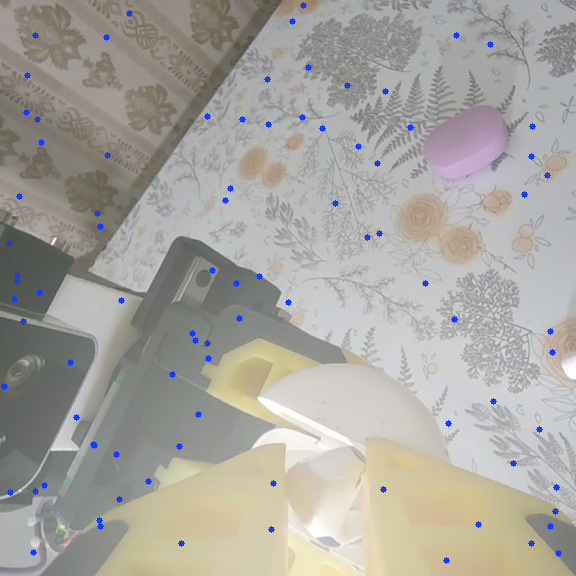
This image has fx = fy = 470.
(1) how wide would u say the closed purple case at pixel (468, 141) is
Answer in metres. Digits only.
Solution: 0.058
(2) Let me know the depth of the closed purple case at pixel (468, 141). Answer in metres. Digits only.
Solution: 0.329
